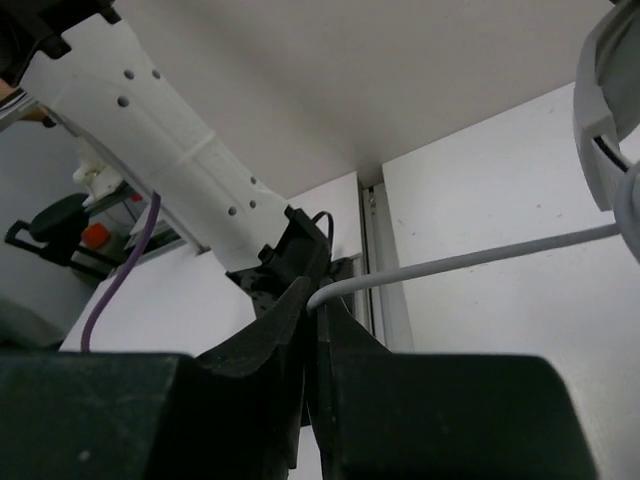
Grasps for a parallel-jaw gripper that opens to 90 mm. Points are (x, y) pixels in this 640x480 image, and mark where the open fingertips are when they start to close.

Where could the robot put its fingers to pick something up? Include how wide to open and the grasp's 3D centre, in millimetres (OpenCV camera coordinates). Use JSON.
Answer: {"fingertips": [[419, 259], [477, 308]], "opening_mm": 40, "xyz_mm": [50, 19, 167]}

